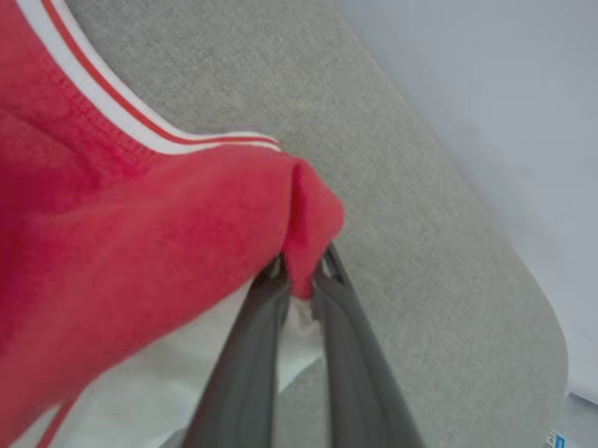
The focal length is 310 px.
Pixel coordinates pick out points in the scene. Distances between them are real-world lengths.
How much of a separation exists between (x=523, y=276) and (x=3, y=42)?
1.184 ft

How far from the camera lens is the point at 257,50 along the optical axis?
0.146 meters

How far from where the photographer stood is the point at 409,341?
18.8 cm

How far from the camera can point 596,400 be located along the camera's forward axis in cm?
67.1

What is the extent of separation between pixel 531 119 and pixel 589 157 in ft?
0.201

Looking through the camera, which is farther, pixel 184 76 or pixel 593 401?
pixel 593 401

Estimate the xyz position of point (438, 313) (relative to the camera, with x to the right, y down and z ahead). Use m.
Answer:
(0.091, 0.059, 0.199)

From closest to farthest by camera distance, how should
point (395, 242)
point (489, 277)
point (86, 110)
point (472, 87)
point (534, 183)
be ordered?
point (86, 110)
point (395, 242)
point (489, 277)
point (472, 87)
point (534, 183)

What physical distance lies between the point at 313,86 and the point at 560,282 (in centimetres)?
48.2

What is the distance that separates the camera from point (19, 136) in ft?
0.345

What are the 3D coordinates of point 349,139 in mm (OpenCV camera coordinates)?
(28, -47, 169)

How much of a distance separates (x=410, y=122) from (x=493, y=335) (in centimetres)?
17.1

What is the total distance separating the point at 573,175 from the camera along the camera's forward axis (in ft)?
0.953

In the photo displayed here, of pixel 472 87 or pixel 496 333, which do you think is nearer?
pixel 496 333

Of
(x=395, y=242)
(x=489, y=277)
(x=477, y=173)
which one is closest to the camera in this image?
(x=395, y=242)

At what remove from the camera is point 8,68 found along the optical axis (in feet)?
0.343

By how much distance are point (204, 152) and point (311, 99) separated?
6.7 cm

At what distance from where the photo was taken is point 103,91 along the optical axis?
0.386ft

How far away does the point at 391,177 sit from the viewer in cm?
18.3

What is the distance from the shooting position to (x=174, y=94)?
5.02 inches

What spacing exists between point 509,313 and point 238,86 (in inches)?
10.17

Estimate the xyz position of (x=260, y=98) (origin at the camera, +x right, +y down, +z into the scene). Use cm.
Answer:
(-1.8, -6.0, 14.5)

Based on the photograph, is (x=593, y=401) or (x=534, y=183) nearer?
(x=534, y=183)
